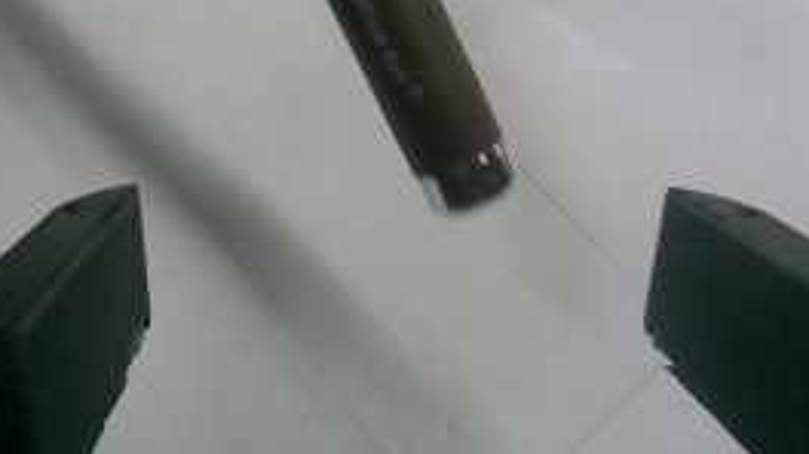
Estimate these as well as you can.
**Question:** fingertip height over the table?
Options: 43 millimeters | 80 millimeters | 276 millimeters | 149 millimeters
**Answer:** 80 millimeters

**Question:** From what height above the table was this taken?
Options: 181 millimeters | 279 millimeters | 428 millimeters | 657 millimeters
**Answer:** 181 millimeters

